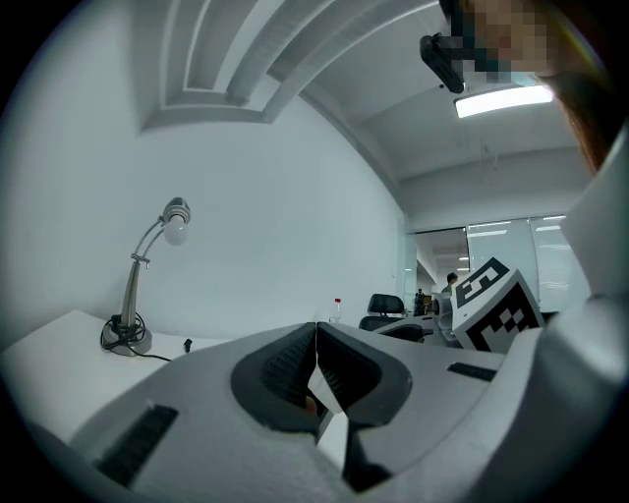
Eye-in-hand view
How far from the camera would you say point (246, 348) is?
=> about 0.062 m
How far does point (425, 170) lie from the point of view of this shot?
=> about 2.185 m
So which is further, point (327, 135) or point (210, 165)?
=> point (327, 135)
Point (288, 247) and point (374, 202): which is further from the camera?
=> point (374, 202)
How far is point (362, 348) from point (246, 348)?
=> about 0.057 m
depth from camera for point (362, 348)
=> about 0.064 m
How far is point (288, 247) from point (327, 135)?
=> about 0.997 m
